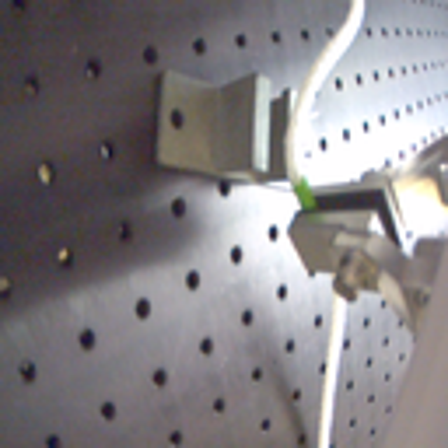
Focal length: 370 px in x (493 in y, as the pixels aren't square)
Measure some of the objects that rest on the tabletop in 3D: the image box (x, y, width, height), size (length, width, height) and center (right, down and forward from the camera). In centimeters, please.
1. gray metal bracket: [158, 70, 136, 112], [5.2, 3.0, 2.9], [0.2, -3.0, 14.8] cm

